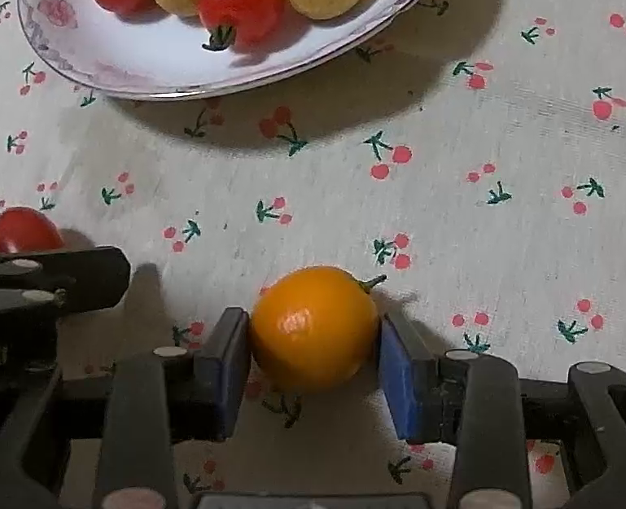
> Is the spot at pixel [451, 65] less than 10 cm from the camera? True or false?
False.
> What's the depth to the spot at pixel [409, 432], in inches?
4.0 in.
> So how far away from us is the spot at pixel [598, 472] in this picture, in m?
0.067 m.
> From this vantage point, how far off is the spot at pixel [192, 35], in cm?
21.8 cm.
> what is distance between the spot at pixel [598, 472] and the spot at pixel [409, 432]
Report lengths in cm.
4.1 cm.
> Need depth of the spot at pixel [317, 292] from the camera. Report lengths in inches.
5.4 in.
